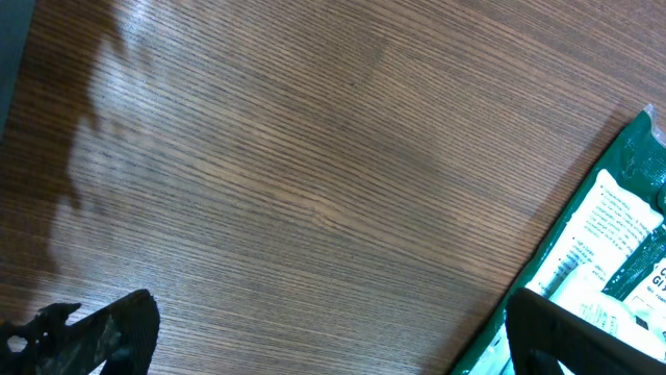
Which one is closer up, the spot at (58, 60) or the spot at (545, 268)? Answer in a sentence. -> Comparing the spot at (58, 60) and the spot at (545, 268), the smaller distance from the camera belongs to the spot at (58, 60).
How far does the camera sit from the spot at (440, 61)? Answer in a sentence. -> The spot at (440, 61) lies at roughly 0.178 m from the camera.
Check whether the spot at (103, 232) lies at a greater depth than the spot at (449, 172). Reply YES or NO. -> NO
